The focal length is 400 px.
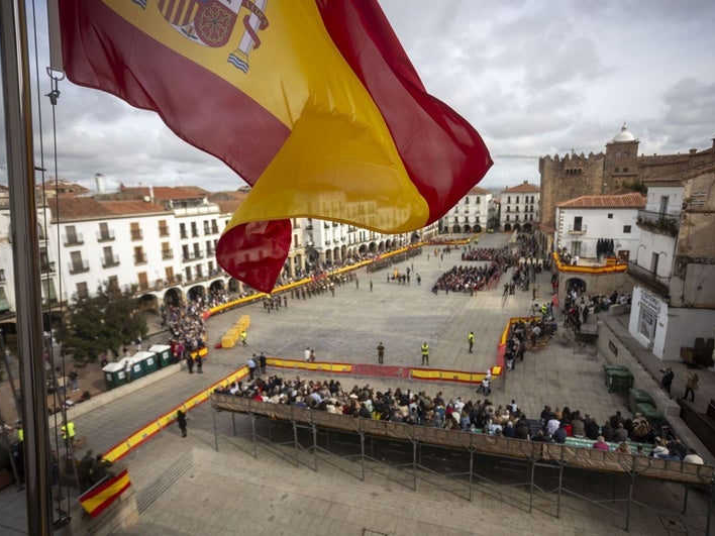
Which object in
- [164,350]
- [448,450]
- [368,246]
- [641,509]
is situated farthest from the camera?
[368,246]

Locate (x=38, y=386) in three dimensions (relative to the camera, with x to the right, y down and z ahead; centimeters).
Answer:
(-209, 78, 262)

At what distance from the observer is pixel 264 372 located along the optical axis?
19042 millimetres

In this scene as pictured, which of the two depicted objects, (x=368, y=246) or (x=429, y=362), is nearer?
(x=429, y=362)

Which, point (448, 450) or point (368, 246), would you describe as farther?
point (368, 246)

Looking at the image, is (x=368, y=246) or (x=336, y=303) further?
(x=368, y=246)

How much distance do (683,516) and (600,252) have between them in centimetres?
3069

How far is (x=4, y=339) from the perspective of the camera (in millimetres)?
3239

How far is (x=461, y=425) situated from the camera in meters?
11.5

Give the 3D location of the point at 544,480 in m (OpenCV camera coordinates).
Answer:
(5.01, 5.71, 10.89)

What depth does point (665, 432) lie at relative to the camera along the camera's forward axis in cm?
1067

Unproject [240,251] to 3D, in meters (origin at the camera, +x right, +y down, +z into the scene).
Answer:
(-1.66, -0.23, 5.71)

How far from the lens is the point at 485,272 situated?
3973 cm

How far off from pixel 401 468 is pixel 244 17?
1147 centimetres

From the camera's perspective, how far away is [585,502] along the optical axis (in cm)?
1007

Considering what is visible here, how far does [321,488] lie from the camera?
10868mm

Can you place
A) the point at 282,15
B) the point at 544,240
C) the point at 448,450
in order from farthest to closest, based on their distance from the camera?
the point at 544,240
the point at 448,450
the point at 282,15

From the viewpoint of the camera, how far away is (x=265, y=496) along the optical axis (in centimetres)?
1065

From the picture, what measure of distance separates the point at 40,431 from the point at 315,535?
838 centimetres

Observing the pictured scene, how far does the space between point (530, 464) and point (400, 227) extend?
31.1 ft

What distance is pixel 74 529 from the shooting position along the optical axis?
7951mm

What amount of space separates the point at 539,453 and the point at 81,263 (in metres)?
31.7

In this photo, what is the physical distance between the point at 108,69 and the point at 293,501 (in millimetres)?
10216
